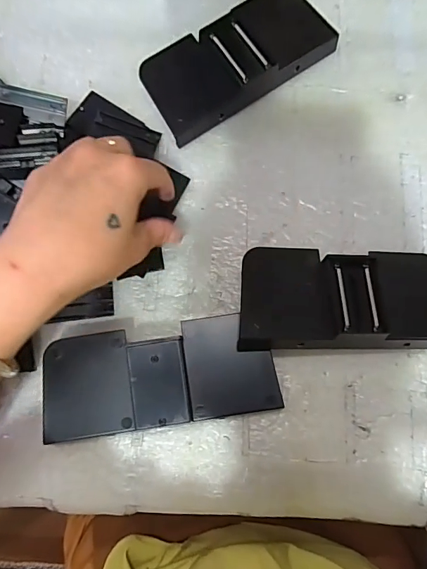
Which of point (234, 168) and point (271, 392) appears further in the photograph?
point (234, 168)

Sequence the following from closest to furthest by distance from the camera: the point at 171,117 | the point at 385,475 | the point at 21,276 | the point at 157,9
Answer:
the point at 21,276, the point at 385,475, the point at 171,117, the point at 157,9

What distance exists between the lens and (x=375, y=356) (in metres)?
0.312

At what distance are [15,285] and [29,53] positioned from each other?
0.279 meters

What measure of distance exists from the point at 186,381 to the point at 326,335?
103 millimetres

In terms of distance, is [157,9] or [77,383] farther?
[157,9]

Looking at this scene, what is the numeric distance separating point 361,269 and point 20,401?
272mm

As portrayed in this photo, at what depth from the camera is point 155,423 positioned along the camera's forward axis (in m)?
0.277

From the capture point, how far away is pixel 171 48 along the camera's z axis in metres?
0.359

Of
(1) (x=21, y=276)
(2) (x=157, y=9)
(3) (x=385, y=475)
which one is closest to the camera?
(1) (x=21, y=276)

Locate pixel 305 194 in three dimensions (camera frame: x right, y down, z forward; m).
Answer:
(0.076, -0.074, 0.345)

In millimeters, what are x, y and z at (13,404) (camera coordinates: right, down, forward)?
(-150, 90, 311)

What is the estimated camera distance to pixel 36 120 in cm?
33.5

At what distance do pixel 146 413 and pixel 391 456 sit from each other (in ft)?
0.588

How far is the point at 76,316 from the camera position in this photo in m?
0.323

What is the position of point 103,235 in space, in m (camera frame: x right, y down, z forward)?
(-0.059, -0.026, 0.226)

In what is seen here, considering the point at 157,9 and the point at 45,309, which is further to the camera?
the point at 157,9

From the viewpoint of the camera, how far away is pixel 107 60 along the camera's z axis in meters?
0.382

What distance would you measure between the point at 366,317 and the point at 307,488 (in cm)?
13.0

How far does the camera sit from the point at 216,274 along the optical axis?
330 mm

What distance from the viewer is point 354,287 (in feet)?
0.968

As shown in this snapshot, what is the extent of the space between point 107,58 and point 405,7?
274 millimetres

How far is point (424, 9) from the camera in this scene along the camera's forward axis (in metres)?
0.387
